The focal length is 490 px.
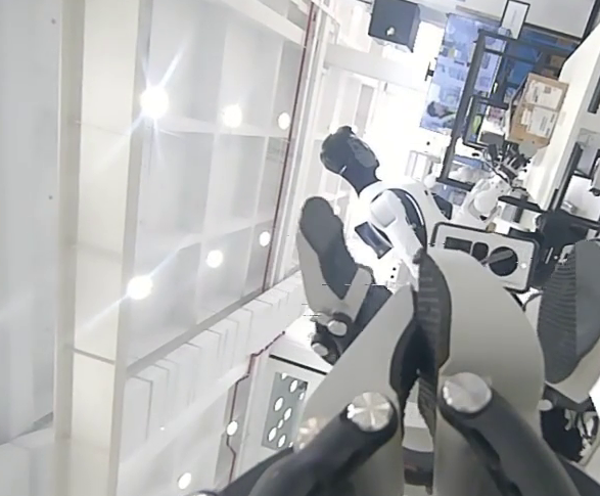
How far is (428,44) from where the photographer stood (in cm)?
531.3

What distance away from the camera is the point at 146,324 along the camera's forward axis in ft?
18.57

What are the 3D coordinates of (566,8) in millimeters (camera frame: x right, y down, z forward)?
(2428, -2172, 3844)

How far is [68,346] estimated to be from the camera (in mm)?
5143

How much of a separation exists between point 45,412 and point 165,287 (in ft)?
5.65

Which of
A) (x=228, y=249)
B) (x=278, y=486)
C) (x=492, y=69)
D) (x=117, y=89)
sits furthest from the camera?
(x=228, y=249)

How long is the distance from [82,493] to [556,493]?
6297mm

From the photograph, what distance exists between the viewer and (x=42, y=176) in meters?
4.93

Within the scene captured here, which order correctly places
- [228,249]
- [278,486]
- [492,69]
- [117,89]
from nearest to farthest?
[278,486] → [492,69] → [117,89] → [228,249]

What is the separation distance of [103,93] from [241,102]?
1.68m

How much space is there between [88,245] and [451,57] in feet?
12.65

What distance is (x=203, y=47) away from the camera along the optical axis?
550.6 centimetres

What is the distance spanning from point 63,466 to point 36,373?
1029 mm

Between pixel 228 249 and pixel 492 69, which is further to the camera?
pixel 228 249

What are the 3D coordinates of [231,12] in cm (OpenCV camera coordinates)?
(-57.9, -250.5, 557.6)

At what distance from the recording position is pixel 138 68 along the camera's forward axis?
4631mm

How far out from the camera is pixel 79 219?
4.99 m

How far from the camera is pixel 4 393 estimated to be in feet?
16.81

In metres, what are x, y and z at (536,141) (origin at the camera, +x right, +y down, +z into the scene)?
(0.833, -0.376, 1.477)

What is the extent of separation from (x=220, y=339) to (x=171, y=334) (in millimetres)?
547

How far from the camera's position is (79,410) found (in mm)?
5246
